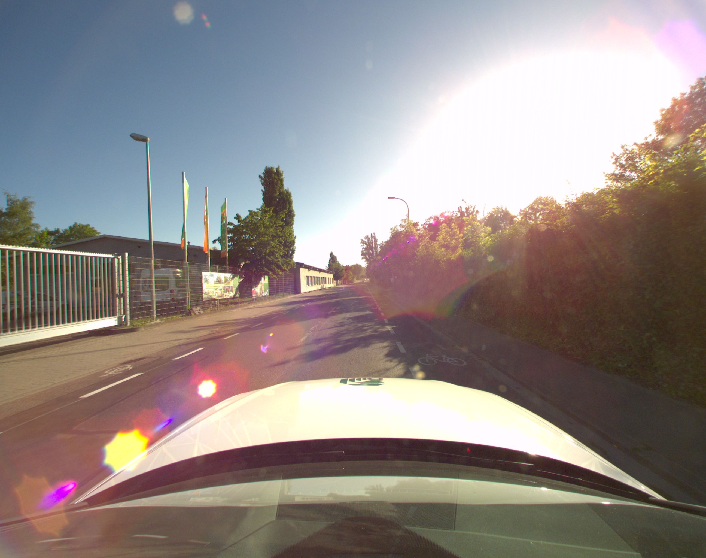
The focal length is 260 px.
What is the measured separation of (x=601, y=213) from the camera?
477cm

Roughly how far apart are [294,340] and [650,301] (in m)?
6.68

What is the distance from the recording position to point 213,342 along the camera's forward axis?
23.9ft

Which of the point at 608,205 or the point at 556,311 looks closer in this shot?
the point at 608,205

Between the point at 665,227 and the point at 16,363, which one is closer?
the point at 665,227

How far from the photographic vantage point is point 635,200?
395cm

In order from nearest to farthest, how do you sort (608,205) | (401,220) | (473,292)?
(608,205), (473,292), (401,220)

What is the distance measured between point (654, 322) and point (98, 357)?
10801mm

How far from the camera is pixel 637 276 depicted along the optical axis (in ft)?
13.0

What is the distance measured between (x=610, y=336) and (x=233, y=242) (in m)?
21.8

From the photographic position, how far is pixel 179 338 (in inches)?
327

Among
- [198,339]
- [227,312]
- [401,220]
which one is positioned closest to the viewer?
[198,339]

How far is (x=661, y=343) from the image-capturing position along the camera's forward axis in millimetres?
3741

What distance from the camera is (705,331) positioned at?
3.28m

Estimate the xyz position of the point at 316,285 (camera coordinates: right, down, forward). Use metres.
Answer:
(-6.79, 1.34, 42.74)

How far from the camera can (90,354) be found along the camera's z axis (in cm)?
636

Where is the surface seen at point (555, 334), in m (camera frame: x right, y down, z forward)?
(4.14, 1.19, 5.55)

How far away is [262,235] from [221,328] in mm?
11964

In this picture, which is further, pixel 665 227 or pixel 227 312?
pixel 227 312

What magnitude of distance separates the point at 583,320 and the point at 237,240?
20.4 m

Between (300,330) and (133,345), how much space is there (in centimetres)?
453

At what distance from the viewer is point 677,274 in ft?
11.5

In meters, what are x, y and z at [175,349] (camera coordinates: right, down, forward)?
(-4.71, 1.82, 6.82)
